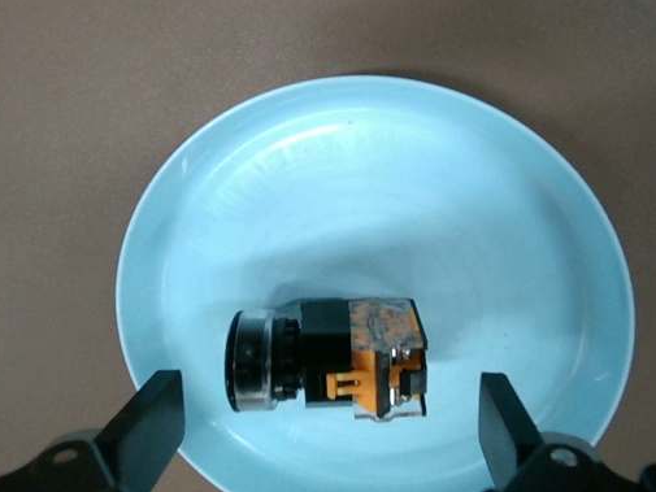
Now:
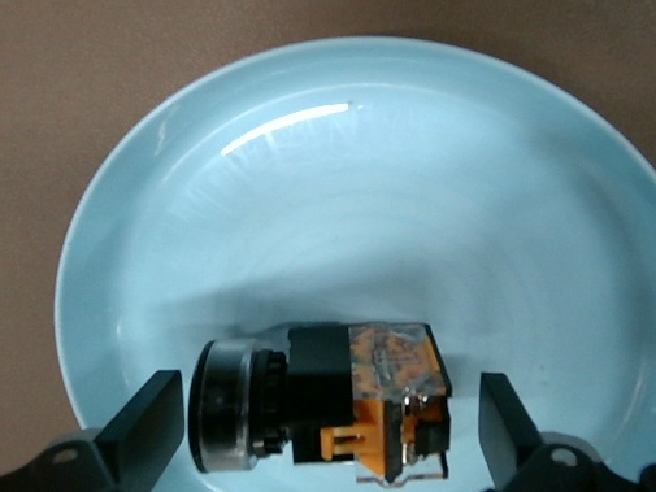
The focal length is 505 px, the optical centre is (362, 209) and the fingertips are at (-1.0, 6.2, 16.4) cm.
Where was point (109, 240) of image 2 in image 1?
[159, 232]
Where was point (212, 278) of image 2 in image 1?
[240, 261]
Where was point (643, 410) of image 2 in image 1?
[582, 373]
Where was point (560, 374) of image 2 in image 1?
[519, 340]
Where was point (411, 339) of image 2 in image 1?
[398, 310]
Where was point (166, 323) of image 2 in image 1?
[202, 298]
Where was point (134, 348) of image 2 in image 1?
[176, 317]
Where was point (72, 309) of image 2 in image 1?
[128, 288]
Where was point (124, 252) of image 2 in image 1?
[169, 241]
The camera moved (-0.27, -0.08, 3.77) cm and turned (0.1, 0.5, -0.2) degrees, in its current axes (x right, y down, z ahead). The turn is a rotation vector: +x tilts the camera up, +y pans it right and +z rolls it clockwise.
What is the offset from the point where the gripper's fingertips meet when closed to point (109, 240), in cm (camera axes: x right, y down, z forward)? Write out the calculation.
In image 1: (159, 232)
Lens distortion: small
Without the rotation = (159, 232) rotated by (-0.1, -0.5, 0.2) degrees = (154, 232)
Parallax in x = 154 - 109 = 45 px
Pixels from centre = 154 - 362 = -208 px
Depth = (focal length · move right - pixels from centre · move ahead) / parallax = (505 · (-0.27) - (-208) · 3.77) / 45 = (-136.35 - (-784.16)) / 45 = 647.81 / 45 = 14.4 cm
Right of the camera = (x - centre x) · depth / focal length = (109 - 362) · 14.4 / 505 = -7.2 cm
Down from the camera = (y - centre y) · depth / focal length = (240 - 209) · 14.4 / 505 = 0.9 cm
From the fingertips = (right, down, depth) - fingertips = (-7.2, 0.9, 14.4) - (-1.0, 6.2, 16.4) = (-6.2, -5.3, -2.0) cm
Between the fingers? no
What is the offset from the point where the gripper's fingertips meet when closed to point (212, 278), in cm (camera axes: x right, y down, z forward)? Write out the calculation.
In image 1: (240, 261)
Lens distortion: small
Without the rotation = (240, 261) rotated by (-0.1, -0.5, 0.2) degrees = (235, 262)
Parallax in x = 235 - 212 = 23 px
Pixels from centre = 235 - 362 = -127 px
Depth = (focal length · move right - pixels from centre · move ahead) / parallax = (505 · (-0.27) - (-127) · 3.77) / 23 = (-136.35 - (-478.79)) / 23 = 342.44 / 23 = 14.9 cm
Right of the camera = (x - centre x) · depth / focal length = (212 - 362) · 14.9 / 505 = -4.4 cm
Down from the camera = (y - centre y) · depth / focal length = (278 - 209) · 14.9 / 505 = 2.0 cm
From the fingertips = (right, down, depth) - fingertips = (-4.4, 2.0, 14.9) - (-1.0, 6.2, 16.4) = (-3.4, -4.2, -1.5) cm
Between the fingers? no
